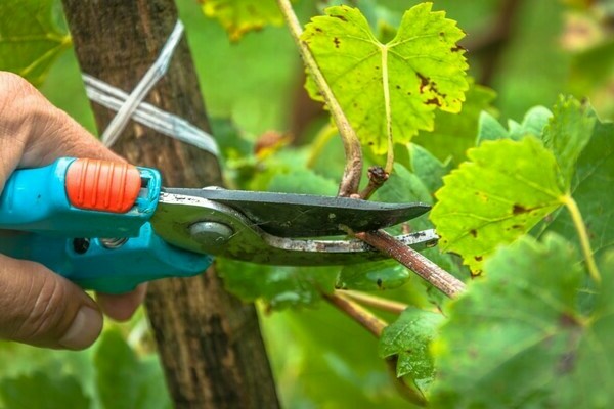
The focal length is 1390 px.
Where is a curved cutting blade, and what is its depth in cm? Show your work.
Location: (306, 211)
Edge pixels: (161, 198), (427, 211)
Size in the image = √((427 − 161)² + (211 − 198)²) = 266 px
True size ≈ 8.9 cm
Depth = focal length × true size ÷ size in the image = 1390 × 8.9 ÷ 266 = 46.5 cm
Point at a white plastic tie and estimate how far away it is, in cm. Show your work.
Location: (146, 109)
Edge pixels: (84, 74), (218, 149)
Size in the image = √((218 − 84)² + (149 − 74)²) = 154 px
True size ≈ 6.2 cm
Depth = focal length × true size ÷ size in the image = 1390 × 6.2 ÷ 154 = 56.0 cm
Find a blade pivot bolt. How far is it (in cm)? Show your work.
Location: (211, 232)
Edge pixels: (189, 230), (233, 233)
Size in the image = √((233 − 189)² + (233 − 230)²) = 44 px
True size ≈ 1.5 cm
Depth = focal length × true size ÷ size in the image = 1390 × 1.5 ÷ 44 = 47.4 cm
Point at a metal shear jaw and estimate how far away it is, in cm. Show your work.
Location: (256, 241)
Edge pixels: (151, 221), (434, 243)
Size in the image = √((434 − 151)² + (243 − 221)²) = 284 px
True size ≈ 9.8 cm
Depth = focal length × true size ÷ size in the image = 1390 × 9.8 ÷ 284 = 48.0 cm
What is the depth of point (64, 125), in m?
0.50
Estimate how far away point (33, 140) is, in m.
0.49
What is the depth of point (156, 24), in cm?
54.7
